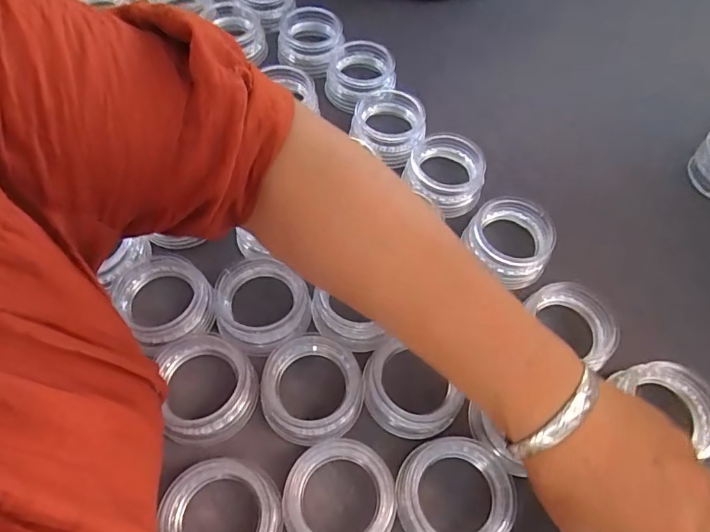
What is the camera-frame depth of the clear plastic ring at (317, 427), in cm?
31.7
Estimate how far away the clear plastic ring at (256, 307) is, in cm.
34.0
